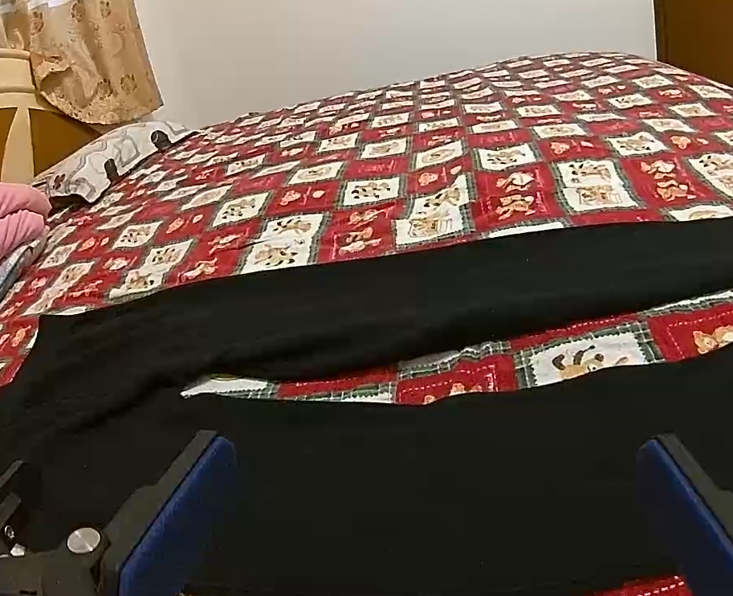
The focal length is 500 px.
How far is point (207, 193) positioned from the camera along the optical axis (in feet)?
2.705

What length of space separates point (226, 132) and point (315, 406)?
4.225 feet

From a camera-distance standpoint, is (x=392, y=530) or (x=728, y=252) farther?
(x=728, y=252)

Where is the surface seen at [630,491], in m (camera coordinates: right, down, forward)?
(0.128, 0.098, 0.207)

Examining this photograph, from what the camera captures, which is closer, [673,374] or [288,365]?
[673,374]

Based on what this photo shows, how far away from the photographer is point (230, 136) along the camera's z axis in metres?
1.321

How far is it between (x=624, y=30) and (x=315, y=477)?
8.575ft

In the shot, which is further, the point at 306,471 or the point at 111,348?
the point at 111,348

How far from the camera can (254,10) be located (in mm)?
2039

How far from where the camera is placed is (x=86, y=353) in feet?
1.446

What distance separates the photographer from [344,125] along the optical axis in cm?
99.8

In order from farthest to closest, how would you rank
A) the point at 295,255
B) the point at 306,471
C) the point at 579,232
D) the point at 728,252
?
the point at 295,255 > the point at 579,232 > the point at 728,252 > the point at 306,471

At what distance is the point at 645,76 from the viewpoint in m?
0.898

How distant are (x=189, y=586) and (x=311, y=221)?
1.546 ft

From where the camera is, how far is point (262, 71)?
7.193 ft

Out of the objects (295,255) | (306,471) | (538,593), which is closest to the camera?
(538,593)

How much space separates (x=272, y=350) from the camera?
0.374 metres

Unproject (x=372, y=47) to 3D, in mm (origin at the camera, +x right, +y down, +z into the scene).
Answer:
(2, -1179, 2129)

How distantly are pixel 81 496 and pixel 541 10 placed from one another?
2.512 metres

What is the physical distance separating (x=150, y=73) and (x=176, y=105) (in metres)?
0.370

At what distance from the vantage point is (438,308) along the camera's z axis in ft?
1.202

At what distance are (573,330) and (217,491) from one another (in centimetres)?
27.7

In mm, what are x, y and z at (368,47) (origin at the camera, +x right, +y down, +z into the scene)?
(-18, -1179, 2130)
